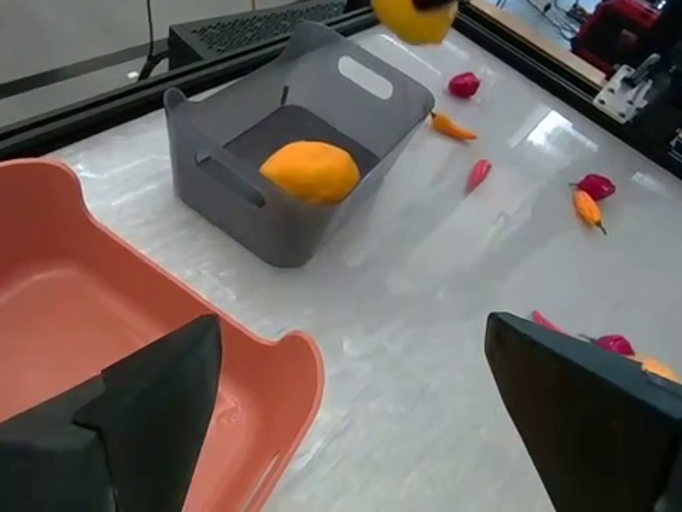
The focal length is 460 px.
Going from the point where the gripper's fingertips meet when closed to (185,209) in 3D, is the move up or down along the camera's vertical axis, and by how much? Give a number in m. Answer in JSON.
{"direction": "up", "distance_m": 0.055}

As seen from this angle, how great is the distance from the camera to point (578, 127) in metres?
0.621

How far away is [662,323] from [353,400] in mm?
320

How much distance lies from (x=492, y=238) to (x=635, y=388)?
37.6 cm

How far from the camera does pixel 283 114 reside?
0.441 m

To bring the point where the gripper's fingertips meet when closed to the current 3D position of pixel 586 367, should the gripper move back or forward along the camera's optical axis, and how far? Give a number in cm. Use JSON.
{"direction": "back", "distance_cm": 3.2}

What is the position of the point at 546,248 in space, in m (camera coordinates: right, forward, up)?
(0.193, 0.449, 0.007)

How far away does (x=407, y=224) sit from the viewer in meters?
0.409

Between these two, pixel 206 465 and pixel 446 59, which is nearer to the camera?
pixel 206 465

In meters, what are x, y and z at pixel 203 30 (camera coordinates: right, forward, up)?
(-0.306, 1.006, 0.501)

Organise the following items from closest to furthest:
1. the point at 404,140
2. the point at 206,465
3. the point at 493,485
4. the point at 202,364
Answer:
the point at 202,364 < the point at 206,465 < the point at 493,485 < the point at 404,140

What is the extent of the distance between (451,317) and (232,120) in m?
0.241

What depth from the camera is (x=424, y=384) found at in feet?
1.045

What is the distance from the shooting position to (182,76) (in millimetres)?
415

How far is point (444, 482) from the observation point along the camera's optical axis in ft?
0.925

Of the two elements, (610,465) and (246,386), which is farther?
(246,386)

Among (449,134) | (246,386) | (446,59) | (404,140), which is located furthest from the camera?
(446,59)

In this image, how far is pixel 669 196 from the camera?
585mm

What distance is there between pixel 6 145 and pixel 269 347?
246 mm

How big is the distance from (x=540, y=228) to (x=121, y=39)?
1966mm

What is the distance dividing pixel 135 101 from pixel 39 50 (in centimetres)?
172.1

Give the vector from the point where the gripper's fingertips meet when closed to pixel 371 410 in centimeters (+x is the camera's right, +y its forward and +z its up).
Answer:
(1.7, 18.5, -7.8)

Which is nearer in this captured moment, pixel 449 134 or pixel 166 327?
pixel 166 327

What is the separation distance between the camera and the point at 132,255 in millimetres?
250

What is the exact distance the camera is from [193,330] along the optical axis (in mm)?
92

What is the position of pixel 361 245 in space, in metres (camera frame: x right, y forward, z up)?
(0.016, 0.377, 0.008)

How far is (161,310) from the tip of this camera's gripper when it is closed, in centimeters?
19.0
